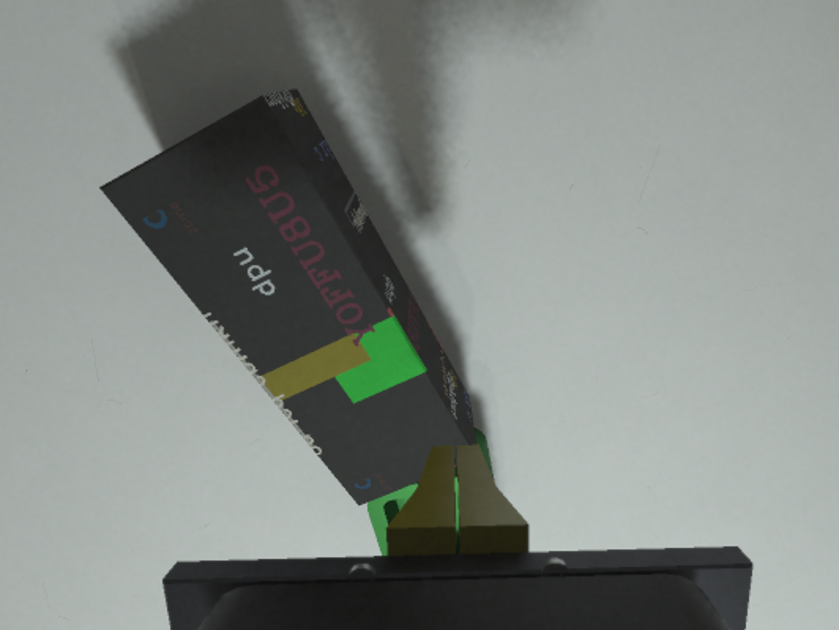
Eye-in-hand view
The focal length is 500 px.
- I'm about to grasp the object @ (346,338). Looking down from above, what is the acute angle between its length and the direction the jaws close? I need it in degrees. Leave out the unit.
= 66
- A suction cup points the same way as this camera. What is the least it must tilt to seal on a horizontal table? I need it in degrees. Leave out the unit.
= 26
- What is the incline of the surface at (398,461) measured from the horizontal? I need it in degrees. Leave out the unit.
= 0
